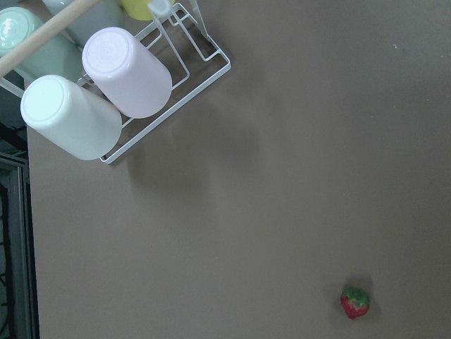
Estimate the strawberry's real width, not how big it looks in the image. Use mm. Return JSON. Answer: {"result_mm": 30}
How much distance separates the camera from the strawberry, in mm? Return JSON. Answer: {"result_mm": 365}
